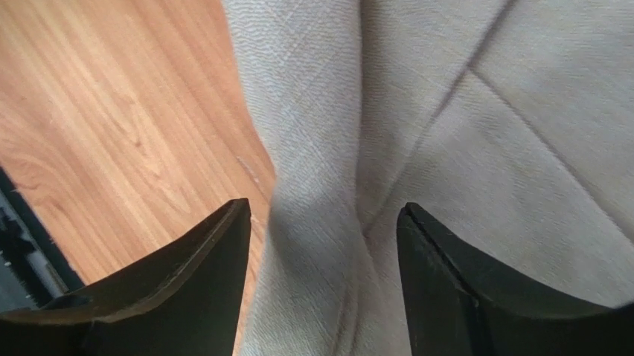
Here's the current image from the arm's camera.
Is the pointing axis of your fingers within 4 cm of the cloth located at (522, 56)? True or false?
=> False.
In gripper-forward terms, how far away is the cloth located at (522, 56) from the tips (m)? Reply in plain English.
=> The cloth located at (522, 56) lies ahead of the gripper tips, along the gripper axis, by 0.029 m.
